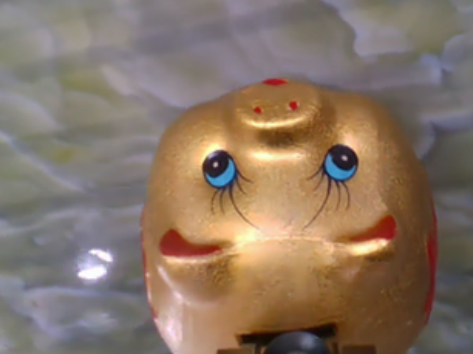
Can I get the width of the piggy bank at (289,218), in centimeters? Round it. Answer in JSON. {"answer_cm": 12}
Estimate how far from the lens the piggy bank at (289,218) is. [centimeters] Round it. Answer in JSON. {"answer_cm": 25}
